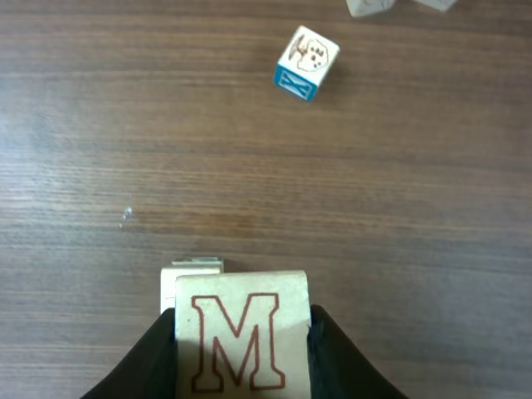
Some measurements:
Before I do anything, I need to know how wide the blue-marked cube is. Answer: 3.0 centimetres
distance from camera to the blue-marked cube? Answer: 22.5 centimetres
